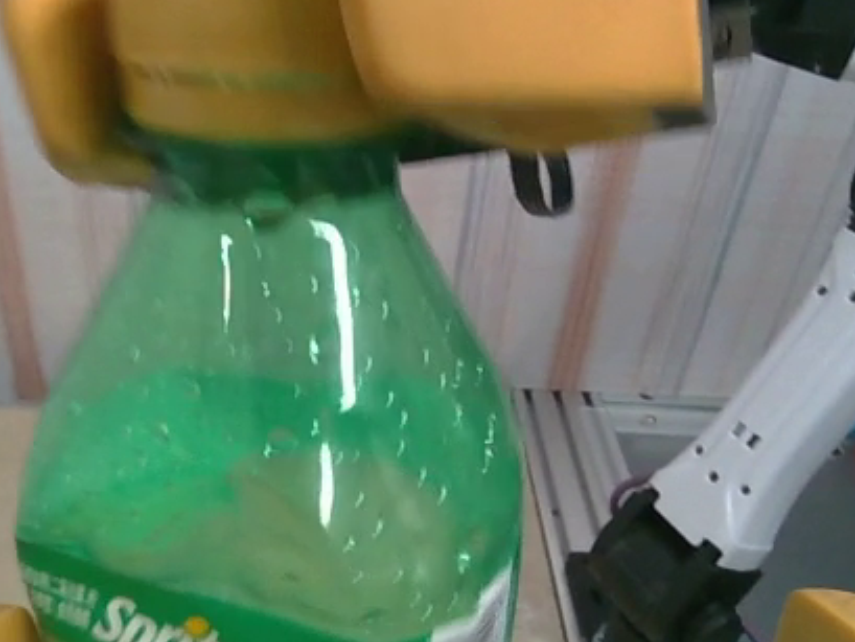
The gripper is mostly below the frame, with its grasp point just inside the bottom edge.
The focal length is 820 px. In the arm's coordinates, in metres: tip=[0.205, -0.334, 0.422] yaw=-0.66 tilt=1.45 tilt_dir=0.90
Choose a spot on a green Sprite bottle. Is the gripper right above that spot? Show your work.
Green Sprite bottle: pixel (281, 528)
Going straight down, the gripper lands at: (400, 633)
Error right in the image ≈ -0.012 m
Error up in the image ≈ -0.004 m
Image right, in the arm's axes = (cos(yaw), sin(yaw)) = (cos(-0.66), sin(-0.66)) = (0.790, -0.613)
Image up, in the arm's axes = (-sin(yaw), cos(yaw)) = (0.613, 0.790)
Move = error right × image right + error up × image up = -0.012 × (0.790, -0.613) + (-0.004) × (0.613, 0.790) = (-0.012, 0.004) m
Target = tip + move = (0.205, -0.334) + (-0.012, 0.004) = (0.193, -0.330) m
Length of the move = √((-0.012)² + 0.004²) = 0.013 m
Lined up (within 0.02 m)? 0.013 < 0.02, so yes
